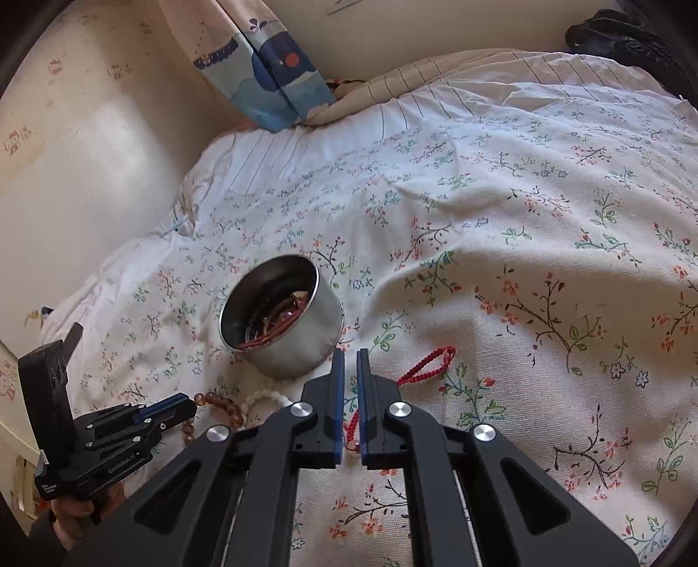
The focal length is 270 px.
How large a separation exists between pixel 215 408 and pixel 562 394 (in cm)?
26.4

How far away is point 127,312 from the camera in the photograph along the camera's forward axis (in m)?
0.37

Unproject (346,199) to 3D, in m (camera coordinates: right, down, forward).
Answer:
(-0.006, -0.122, 0.334)

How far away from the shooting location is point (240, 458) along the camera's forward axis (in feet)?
0.20

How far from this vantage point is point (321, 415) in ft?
0.26

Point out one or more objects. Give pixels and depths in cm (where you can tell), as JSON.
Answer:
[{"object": "red cord bracelet", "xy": [430, 362]}, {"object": "blue patterned cloth", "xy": [271, 79], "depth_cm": 67.3}, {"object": "cream wall", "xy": [87, 175]}]

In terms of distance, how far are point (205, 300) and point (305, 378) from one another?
0.26 metres

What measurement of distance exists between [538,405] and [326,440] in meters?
0.11

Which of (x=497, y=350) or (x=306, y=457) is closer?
(x=306, y=457)

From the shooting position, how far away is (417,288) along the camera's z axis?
18.5 centimetres

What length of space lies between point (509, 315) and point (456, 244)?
0.194 feet

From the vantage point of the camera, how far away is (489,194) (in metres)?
0.19

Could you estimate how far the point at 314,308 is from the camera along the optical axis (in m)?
0.19

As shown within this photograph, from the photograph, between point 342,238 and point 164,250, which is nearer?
point 342,238

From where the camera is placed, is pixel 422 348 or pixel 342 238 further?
pixel 342 238

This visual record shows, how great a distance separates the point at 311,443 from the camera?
0.07m

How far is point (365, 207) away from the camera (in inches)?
11.01

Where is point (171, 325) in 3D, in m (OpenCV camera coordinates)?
(-0.276, 0.050, 0.347)
